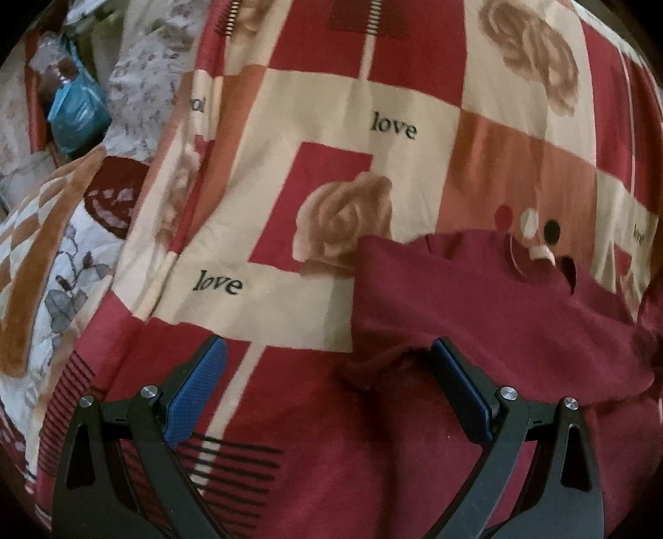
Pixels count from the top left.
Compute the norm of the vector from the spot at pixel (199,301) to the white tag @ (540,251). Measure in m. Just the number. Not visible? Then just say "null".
0.379
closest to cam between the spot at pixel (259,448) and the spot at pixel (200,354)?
spot at pixel (200,354)
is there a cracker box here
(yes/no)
no
